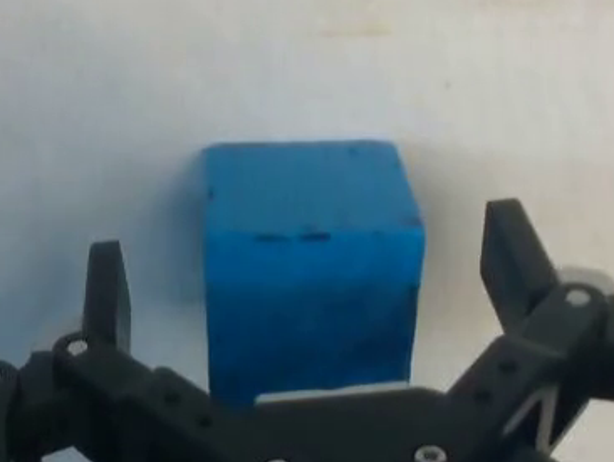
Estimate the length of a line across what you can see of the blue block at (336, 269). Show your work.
Real span ≈ 4.7 cm
Endpoints: (203, 273), (422, 267)
Apparent span = √((422 − 203)² + (273 − 267)²) = 219 px
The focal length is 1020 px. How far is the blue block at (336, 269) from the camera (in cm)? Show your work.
Depth = focal length × real span ÷ apparent span = 1020 × 4.7 ÷ 219 = 21.9 cm
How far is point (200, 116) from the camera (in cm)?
26.3
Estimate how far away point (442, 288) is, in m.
0.290
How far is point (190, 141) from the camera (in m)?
0.267
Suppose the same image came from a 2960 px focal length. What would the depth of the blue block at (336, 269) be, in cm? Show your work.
Depth = focal length × real span ÷ apparent span = 2960 × 4.7 ÷ 219 = 63.5 cm
